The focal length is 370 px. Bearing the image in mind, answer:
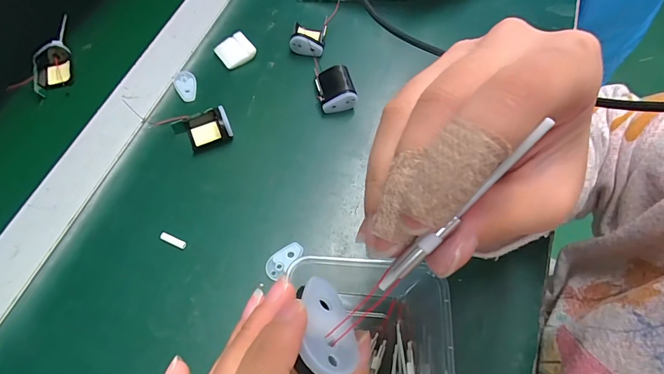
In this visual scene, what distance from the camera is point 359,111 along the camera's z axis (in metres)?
0.390

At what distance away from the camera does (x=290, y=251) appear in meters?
0.317

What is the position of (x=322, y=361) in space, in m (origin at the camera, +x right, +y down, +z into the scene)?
(-0.003, 0.051, 0.109)

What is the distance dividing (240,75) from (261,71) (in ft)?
0.076

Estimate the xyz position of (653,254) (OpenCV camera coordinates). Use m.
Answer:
(0.211, 0.044, 0.245)

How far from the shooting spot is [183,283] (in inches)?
12.11

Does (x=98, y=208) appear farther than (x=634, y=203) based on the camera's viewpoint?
Yes

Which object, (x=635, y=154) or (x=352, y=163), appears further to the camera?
(x=352, y=163)

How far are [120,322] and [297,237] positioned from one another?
0.507ft

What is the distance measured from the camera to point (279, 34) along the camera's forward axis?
1.411ft

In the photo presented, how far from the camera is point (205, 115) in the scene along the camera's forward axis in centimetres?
36.8

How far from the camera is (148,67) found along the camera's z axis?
39.9 centimetres

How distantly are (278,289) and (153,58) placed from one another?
14.79 inches

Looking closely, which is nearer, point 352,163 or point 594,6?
point 352,163

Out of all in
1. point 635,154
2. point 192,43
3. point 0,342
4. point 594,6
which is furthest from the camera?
point 594,6

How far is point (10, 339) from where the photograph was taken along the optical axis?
0.285 meters

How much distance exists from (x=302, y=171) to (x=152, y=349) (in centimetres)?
19.1

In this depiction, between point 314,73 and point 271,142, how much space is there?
0.091 meters

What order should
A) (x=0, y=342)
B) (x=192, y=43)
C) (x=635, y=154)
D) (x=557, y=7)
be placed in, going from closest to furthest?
1. (x=635, y=154)
2. (x=0, y=342)
3. (x=192, y=43)
4. (x=557, y=7)

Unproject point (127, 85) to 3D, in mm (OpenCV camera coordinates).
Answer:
(-211, -105, 386)

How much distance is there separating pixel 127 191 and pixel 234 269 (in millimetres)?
124

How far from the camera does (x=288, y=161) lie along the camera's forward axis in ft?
1.187

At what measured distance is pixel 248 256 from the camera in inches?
12.60
